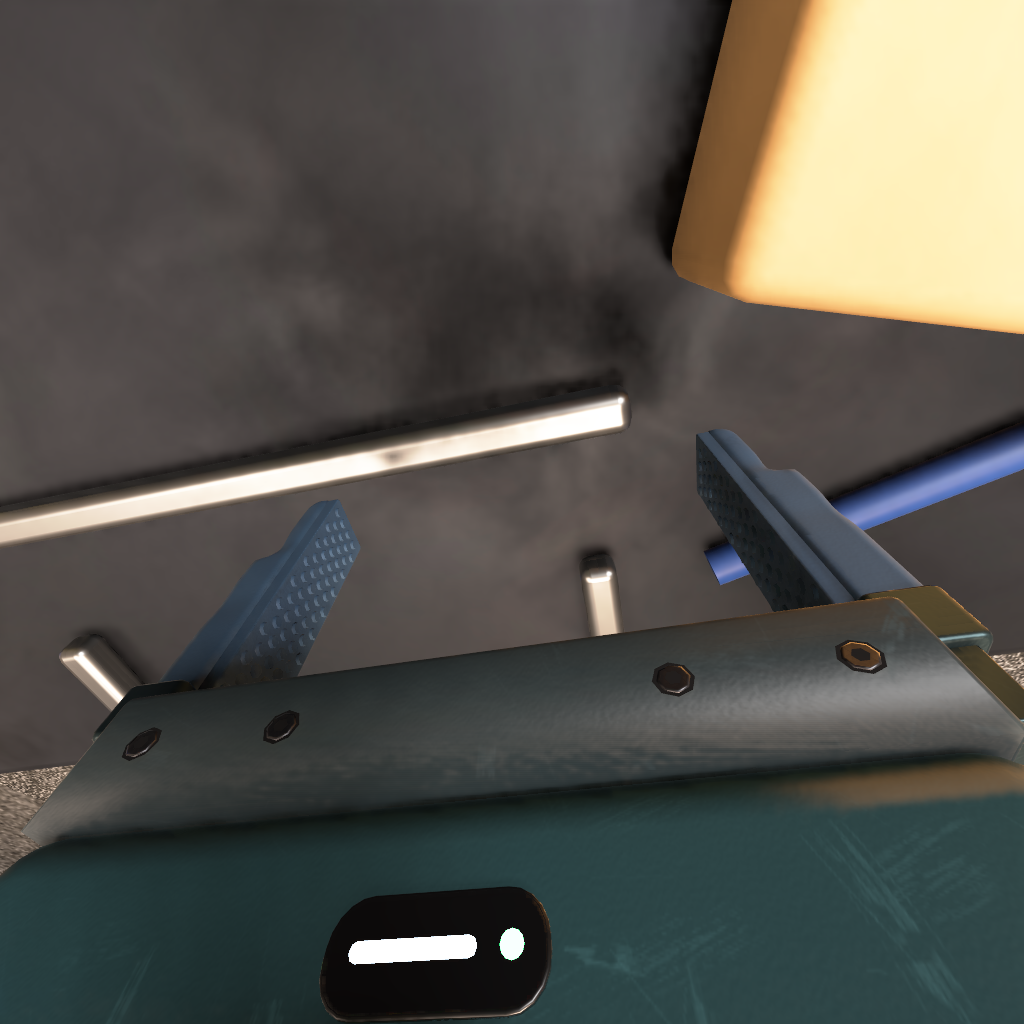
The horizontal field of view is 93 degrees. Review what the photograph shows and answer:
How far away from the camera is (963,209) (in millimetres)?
96

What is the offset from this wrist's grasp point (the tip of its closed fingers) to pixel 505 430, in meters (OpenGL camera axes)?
(-0.003, 0.023, -0.017)

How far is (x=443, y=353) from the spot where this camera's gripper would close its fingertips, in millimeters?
60

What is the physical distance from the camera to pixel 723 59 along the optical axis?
0.120 meters

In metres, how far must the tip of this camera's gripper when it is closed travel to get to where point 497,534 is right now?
0.062

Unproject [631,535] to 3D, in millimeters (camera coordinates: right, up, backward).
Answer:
(52, -10, -211)

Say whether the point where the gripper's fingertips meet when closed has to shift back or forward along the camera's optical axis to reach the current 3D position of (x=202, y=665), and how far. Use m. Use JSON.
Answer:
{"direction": "back", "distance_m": 0.056}

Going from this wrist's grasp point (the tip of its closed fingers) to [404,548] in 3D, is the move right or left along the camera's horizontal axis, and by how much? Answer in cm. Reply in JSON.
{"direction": "left", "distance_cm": 4.9}

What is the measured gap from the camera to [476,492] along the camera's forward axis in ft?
0.659

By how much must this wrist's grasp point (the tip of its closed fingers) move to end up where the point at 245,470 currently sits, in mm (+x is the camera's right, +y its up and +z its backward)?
(-102, 10, -29)

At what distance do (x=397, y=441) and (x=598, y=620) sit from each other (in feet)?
0.383

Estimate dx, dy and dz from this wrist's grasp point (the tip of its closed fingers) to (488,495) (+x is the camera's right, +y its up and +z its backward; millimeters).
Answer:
(-11, 1, -49)

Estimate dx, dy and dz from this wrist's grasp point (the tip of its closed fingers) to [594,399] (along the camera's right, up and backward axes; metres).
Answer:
(0.027, 0.033, -0.013)

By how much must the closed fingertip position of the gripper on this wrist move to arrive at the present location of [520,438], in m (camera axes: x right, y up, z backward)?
(0.002, 0.021, -0.019)

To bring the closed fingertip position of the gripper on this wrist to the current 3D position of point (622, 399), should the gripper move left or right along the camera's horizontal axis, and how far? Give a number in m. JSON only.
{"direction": "right", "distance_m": 0.037}

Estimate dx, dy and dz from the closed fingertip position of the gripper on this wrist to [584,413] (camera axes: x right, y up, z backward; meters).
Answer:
(0.024, 0.028, -0.014)

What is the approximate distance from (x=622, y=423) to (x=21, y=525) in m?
0.241

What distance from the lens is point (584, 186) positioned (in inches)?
5.72

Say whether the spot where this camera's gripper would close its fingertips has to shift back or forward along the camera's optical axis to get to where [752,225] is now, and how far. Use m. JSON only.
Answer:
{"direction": "back", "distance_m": 0.052}
